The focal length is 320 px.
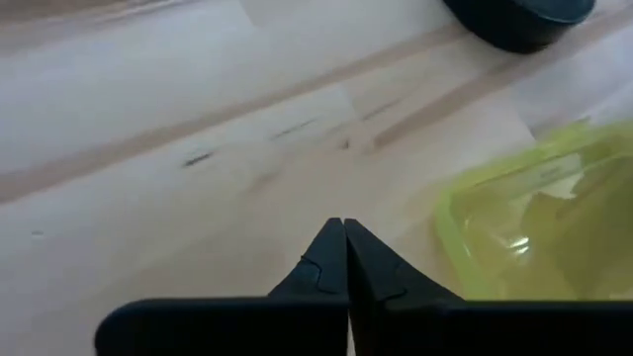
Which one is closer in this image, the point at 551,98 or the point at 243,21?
the point at 243,21

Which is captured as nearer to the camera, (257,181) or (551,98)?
(257,181)

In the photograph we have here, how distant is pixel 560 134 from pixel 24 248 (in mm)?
303

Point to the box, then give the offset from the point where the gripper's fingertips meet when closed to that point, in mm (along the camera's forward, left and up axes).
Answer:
(544, 218), offset (82, -126, -3)

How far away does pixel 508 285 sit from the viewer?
6.76 inches

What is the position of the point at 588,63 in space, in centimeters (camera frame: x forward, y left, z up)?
(25.4, -21.7, 9.4)

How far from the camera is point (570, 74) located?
0.244 m

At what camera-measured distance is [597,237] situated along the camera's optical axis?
0.199 meters

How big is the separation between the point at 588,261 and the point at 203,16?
263 mm

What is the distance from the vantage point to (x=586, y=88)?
24.4 centimetres

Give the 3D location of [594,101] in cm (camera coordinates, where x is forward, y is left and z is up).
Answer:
(24.3, -21.2, 6.1)

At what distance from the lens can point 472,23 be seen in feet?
0.726

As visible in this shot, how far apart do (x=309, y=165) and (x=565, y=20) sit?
20.4 centimetres

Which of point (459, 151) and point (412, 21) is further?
point (412, 21)

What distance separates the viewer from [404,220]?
16.7 cm

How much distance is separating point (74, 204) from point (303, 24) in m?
0.147

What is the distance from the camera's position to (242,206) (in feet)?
0.483

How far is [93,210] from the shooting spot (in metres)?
0.130
